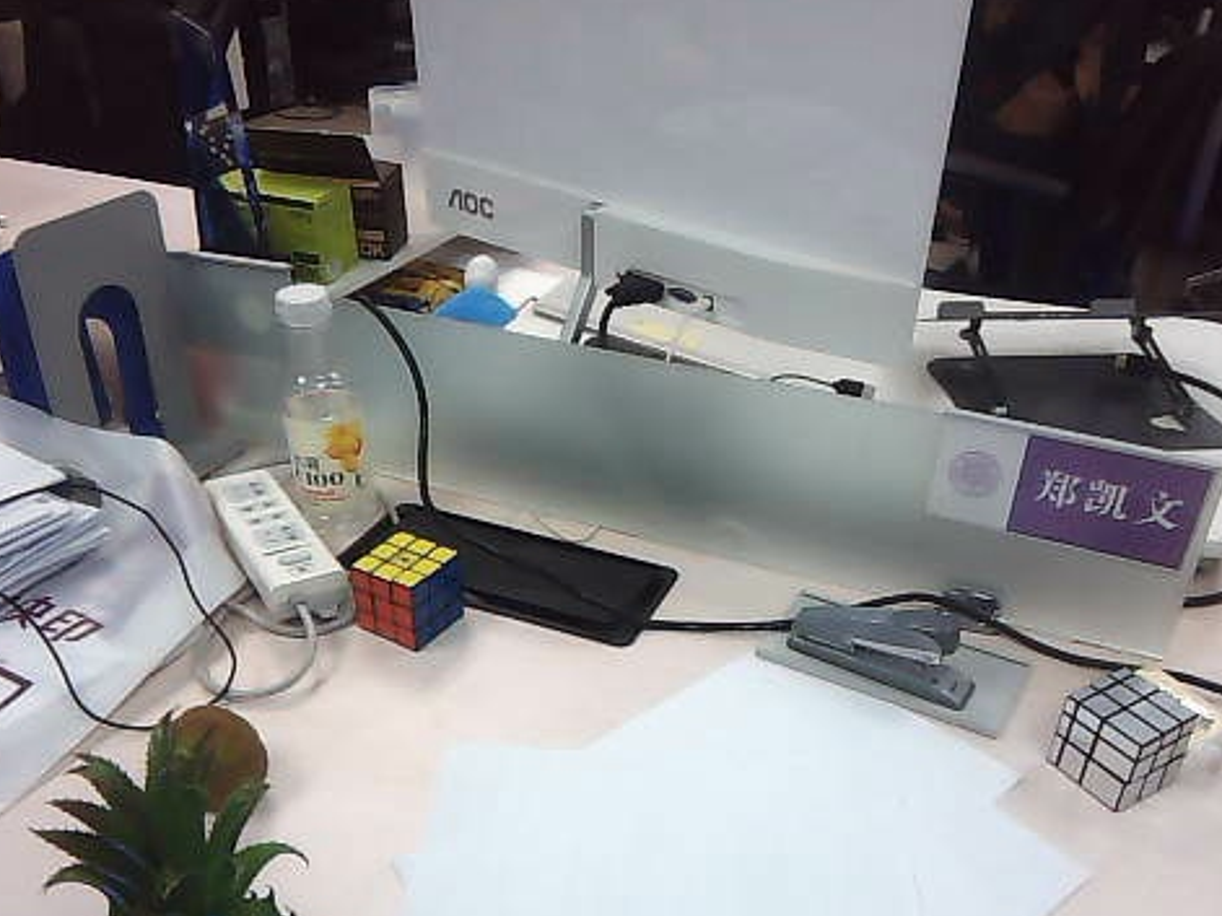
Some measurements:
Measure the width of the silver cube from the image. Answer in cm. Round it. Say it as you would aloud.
Nine centimetres
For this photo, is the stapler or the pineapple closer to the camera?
The pineapple
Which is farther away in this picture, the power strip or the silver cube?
The power strip
